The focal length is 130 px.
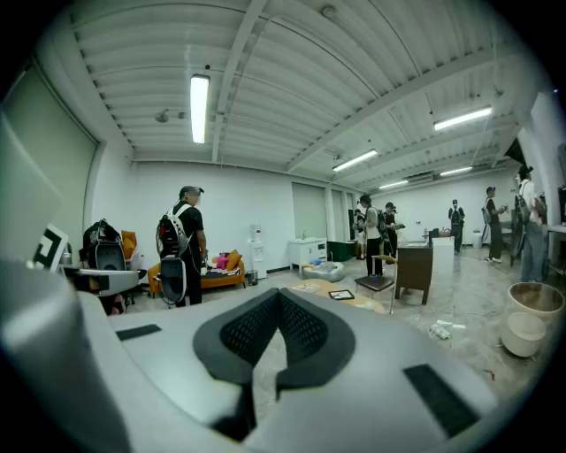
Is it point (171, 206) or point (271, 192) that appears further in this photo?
point (271, 192)

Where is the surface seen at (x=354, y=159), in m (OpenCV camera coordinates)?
(1.613, -1.417, 2.604)

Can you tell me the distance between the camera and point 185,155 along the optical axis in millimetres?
2349

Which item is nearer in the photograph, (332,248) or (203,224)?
(203,224)

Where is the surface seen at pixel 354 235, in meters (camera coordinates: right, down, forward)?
(3.104, 0.537, 5.313)

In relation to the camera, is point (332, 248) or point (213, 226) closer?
point (213, 226)

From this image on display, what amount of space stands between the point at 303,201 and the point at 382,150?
263.8cm

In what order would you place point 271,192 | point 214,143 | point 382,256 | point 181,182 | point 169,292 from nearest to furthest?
1. point 169,292
2. point 382,256
3. point 214,143
4. point 181,182
5. point 271,192

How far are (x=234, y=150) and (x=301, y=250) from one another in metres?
2.775

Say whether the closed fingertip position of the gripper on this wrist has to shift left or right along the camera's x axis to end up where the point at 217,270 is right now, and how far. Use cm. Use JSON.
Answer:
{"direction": "left", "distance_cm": 119.1}

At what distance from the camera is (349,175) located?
12.621 ft

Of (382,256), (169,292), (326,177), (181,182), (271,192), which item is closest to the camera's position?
(169,292)

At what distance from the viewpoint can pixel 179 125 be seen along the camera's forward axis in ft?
5.276

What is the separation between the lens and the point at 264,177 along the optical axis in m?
3.446

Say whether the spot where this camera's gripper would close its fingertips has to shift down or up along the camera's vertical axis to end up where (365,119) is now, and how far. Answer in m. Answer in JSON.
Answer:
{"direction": "up", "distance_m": 1.631}

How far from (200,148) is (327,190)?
161.76 inches

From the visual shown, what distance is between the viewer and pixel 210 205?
274.4 centimetres

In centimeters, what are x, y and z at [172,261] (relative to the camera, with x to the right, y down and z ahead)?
(-106.4, 37.4, 106.9)

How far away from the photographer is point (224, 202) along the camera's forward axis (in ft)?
9.502

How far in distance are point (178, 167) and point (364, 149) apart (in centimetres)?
439.1

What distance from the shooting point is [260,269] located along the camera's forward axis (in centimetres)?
285.0

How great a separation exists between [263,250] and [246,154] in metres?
2.347

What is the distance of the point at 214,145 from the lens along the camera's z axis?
2.113m

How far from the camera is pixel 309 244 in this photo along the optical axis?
3328mm

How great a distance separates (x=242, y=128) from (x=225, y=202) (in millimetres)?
1595

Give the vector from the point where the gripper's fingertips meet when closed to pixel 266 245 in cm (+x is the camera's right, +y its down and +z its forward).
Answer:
(-37.0, 50.1, 318.2)

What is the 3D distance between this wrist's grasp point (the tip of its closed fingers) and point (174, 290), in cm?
155.9
